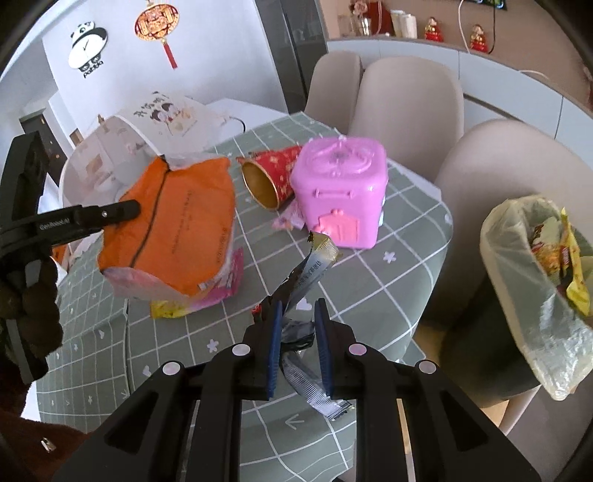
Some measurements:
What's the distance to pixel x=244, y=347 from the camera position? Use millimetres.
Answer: 76 millimeters
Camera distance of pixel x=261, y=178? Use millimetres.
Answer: 302 millimeters
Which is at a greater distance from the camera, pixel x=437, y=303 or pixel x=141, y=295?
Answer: pixel x=437, y=303
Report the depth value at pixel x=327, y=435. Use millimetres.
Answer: 137 millimeters
